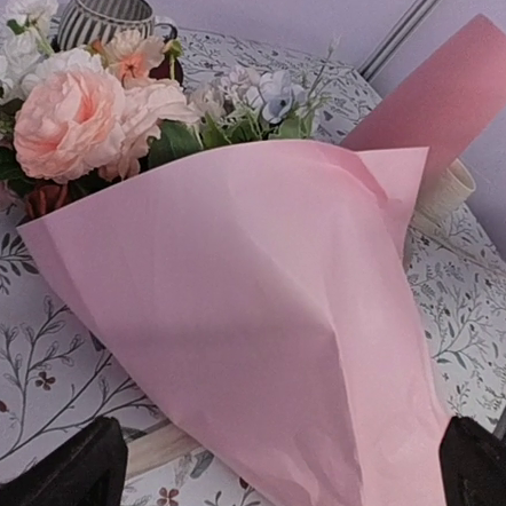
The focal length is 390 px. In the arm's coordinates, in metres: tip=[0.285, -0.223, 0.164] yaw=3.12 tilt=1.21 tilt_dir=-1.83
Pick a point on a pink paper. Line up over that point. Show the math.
Pink paper: at (235, 273)
Spot straight below the gripper: (145, 476)
Offset right in the image ≈ -0.003 m
Offset up in the image ≈ 0.075 m
Image right, in the arm's axes = (cos(yaw), sin(yaw)) = (cos(3.12), sin(3.12)) = (-1.000, 0.022)
Image up, in the arm's axes = (-sin(yaw), cos(yaw)) = (-0.022, -1.000)
Move = offset right × image right + offset up × image up = -0.003 × (-1.000, 0.022) + 0.075 × (-0.022, -1.000) = (0.001, -0.075) m
New position = tip + move = (0.285, -0.223) + (0.001, -0.075) = (0.286, -0.298) m
Length of the move = √(0.001² + (-0.075)²) = 0.075 m
Already lined up (within 0.02 m)? 0.075 ≥ 0.02, so no
